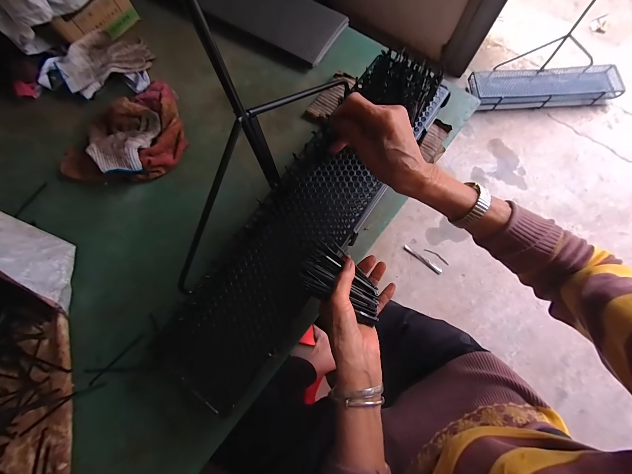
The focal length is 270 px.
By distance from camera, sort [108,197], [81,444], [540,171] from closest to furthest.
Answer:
[81,444] < [108,197] < [540,171]

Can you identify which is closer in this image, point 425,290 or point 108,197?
point 108,197

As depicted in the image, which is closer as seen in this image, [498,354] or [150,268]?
[150,268]

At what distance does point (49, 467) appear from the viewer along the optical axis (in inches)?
16.00

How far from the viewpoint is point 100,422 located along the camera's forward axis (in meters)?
0.425

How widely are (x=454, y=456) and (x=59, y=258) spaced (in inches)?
25.54

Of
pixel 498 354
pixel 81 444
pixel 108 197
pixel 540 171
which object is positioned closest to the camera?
pixel 81 444

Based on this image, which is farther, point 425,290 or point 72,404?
point 425,290

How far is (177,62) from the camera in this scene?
594mm

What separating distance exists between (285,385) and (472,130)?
130.7cm

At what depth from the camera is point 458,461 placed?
27.0 centimetres

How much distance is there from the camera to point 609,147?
1211 mm

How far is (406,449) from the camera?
346mm

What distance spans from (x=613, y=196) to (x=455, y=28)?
39.74 inches

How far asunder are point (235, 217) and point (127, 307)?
0.770ft

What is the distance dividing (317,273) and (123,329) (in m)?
0.354

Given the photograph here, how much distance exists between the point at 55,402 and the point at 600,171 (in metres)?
1.931

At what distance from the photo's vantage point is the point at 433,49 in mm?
1265

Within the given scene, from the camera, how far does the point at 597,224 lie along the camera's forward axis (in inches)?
45.93

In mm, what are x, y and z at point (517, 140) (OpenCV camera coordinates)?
(918, -440, 1224)

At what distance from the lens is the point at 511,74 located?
1.247 m

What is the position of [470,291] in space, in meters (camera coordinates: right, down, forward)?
(0.600, 0.210, 1.044)

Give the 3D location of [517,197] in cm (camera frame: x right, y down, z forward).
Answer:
(88.5, -17.4, 118.2)
